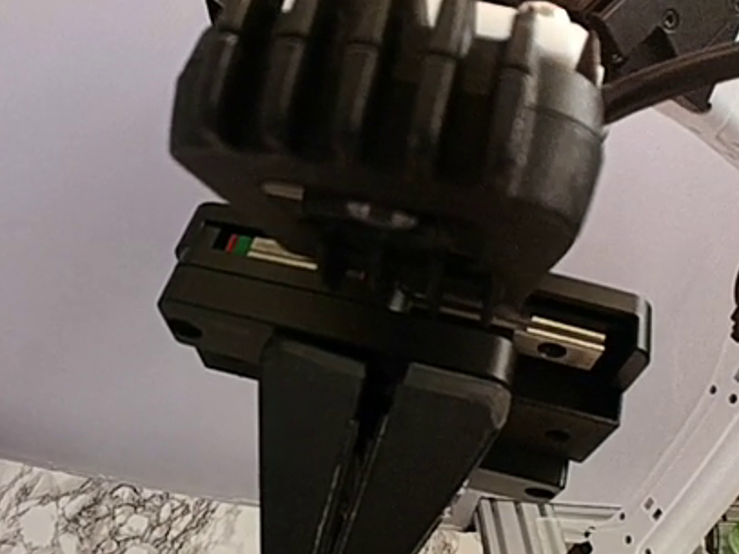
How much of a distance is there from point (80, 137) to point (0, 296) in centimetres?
18.8

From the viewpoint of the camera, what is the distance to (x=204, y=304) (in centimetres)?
11.6

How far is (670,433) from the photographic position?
618mm

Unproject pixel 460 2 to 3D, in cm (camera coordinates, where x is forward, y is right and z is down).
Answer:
(4.1, 0.7, -2.0)

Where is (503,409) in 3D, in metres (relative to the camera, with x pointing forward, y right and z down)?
(0.106, 0.024, 0.023)

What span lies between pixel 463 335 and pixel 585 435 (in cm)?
4.5

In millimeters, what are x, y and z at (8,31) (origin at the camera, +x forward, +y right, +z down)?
(421, -292, -213)

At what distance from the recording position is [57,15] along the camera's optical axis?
1.379ft

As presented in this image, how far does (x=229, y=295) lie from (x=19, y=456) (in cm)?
64.3

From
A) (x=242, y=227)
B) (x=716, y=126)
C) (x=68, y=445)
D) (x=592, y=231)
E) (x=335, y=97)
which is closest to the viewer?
(x=335, y=97)

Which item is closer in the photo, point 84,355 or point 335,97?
point 335,97

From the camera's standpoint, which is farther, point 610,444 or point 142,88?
point 610,444

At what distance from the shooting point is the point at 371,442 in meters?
0.11

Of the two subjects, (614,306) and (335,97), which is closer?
(335,97)

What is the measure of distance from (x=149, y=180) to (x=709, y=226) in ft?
1.64

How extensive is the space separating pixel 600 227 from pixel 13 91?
0.52 metres

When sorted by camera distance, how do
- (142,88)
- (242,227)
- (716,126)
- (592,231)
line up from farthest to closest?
(592,231) > (142,88) > (716,126) > (242,227)

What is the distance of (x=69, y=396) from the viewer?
22.35 inches

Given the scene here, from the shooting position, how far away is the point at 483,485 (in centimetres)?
15.0

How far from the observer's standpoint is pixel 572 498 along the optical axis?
2.151 ft

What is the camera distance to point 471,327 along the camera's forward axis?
0.372 ft

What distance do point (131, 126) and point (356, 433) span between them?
16.85 inches

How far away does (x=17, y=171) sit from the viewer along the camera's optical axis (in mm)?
472
